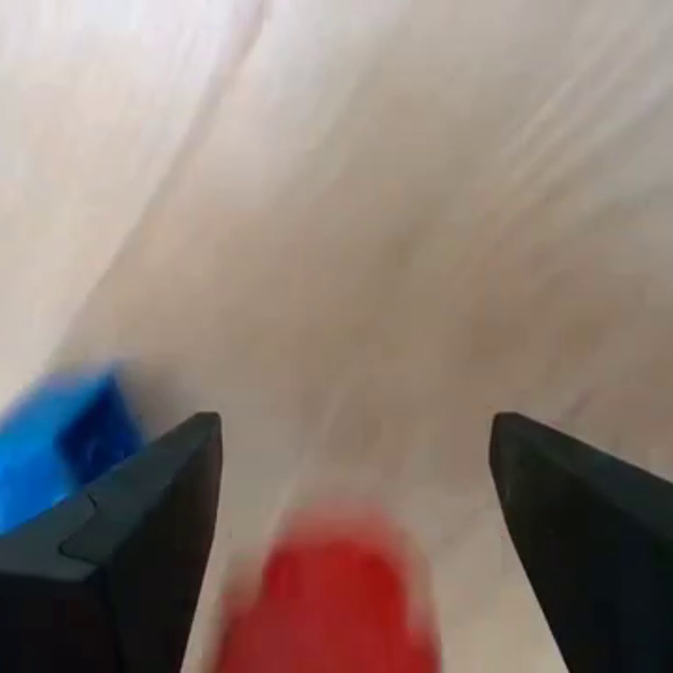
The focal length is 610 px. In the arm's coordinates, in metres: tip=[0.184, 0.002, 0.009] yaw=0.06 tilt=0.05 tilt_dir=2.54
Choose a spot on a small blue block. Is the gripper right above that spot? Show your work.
Small blue block: at (64, 436)
Where the gripper would land: (348, 397)
Error right in the picture: about -0.053 m
Error up in the picture: about 0.001 m
Picture right, in the arm's axes = (cos(yaw), sin(yaw)) = (cos(0.06), sin(0.06)) = (0.998, 0.060)
Picture up, in the arm's axes = (-sin(yaw), cos(yaw)) = (-0.060, 0.998)
Move = error right * picture right + error up * picture up = -0.053 * (0.998, 0.060) + 0.001 * (-0.060, 0.998) = (-0.053, -0.002) m
Goal = tip + move = (0.184, 0.002) + (-0.053, -0.002) = (0.131, 0.000) m
Length of the move = sqrt((-0.053)^2 + (-0.002)^2) = 0.053 m
Lined up (within 0.02 m)? 0.053 >= 0.02, so no
